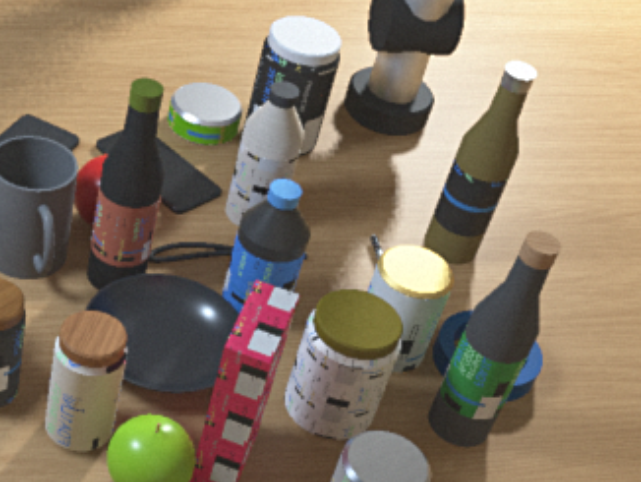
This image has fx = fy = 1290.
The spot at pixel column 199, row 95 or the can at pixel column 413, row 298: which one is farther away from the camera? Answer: spot at pixel column 199, row 95
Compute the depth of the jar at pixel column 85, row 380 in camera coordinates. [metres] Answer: 1.05
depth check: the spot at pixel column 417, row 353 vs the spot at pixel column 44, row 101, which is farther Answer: spot at pixel column 44, row 101
